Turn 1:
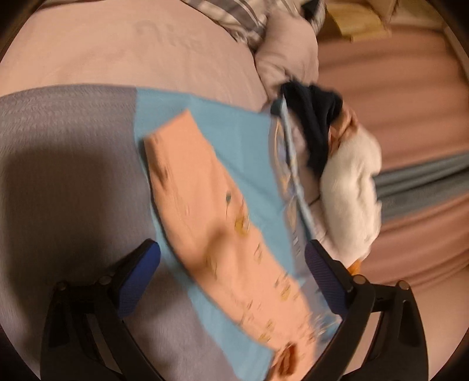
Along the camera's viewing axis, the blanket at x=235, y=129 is eight inches out.
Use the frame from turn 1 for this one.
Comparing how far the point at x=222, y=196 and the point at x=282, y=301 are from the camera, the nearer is the point at x=222, y=196.
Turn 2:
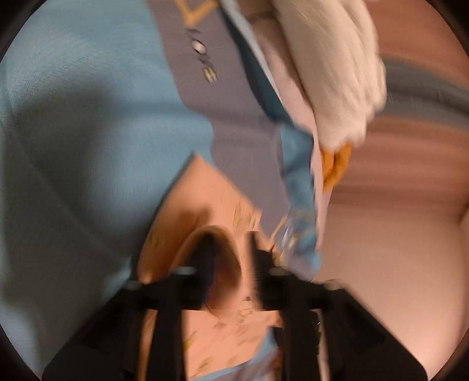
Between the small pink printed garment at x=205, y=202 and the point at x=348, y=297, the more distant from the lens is the small pink printed garment at x=205, y=202.
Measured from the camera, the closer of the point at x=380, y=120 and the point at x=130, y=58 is the point at x=130, y=58.
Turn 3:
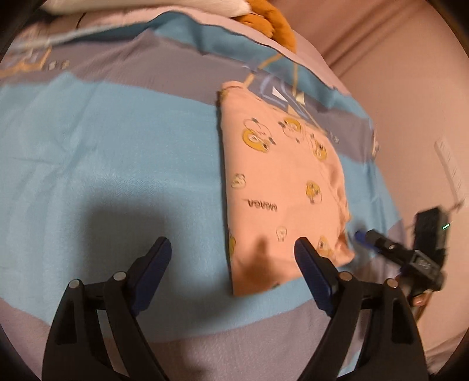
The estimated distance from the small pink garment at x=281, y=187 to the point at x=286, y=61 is twelve inches.
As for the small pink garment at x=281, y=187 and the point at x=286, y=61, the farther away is the point at x=286, y=61.
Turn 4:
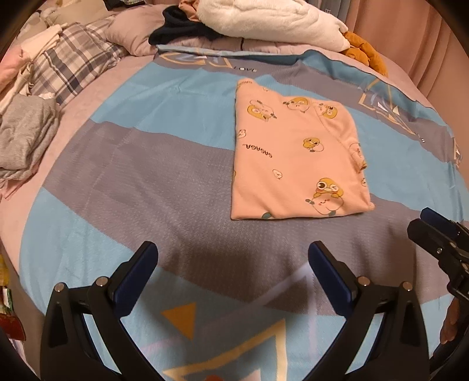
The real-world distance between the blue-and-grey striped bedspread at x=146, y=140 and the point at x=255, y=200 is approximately seven inches.
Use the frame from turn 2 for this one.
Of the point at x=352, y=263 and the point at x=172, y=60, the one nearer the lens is the point at x=172, y=60.
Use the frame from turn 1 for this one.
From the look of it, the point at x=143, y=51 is five inches from the camera.
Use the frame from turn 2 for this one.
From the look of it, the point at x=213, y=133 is six inches from the camera.
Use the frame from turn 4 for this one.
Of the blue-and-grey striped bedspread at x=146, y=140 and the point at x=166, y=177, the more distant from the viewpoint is the blue-and-grey striped bedspread at x=146, y=140.
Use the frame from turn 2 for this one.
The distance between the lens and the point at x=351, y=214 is fifty-four inches.
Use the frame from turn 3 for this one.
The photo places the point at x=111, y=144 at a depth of five inches.
